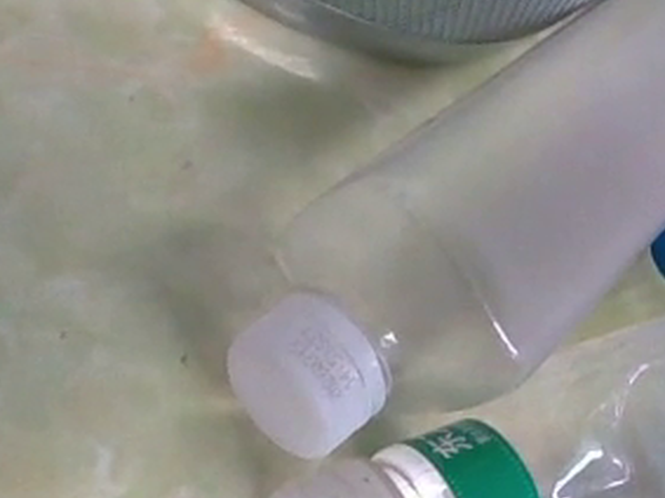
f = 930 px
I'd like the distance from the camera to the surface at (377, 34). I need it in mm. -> 255
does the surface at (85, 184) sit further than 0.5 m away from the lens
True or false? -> false
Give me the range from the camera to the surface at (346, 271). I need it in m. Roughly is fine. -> 0.20
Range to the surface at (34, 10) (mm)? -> 219
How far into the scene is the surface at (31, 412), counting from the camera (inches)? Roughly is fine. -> 8
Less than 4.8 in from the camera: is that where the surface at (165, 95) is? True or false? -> false
